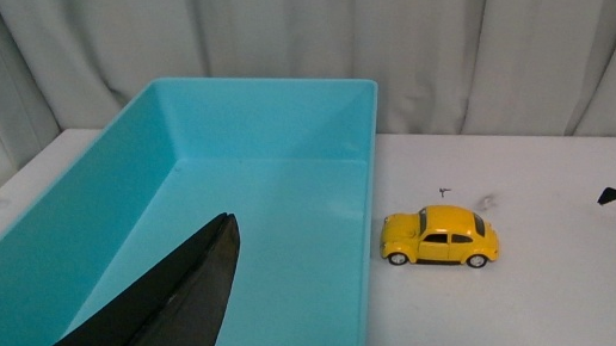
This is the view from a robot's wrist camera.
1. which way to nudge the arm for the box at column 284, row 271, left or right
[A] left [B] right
A
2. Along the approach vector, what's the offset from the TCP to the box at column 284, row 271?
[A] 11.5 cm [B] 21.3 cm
B
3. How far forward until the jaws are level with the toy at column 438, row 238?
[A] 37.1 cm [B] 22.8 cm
B
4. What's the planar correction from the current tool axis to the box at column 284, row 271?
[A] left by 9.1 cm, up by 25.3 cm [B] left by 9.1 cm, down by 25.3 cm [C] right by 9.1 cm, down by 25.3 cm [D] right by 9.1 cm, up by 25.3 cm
B
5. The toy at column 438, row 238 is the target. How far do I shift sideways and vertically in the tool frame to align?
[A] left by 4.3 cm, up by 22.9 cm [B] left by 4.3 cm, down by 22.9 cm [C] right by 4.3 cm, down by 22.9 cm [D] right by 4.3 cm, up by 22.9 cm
C
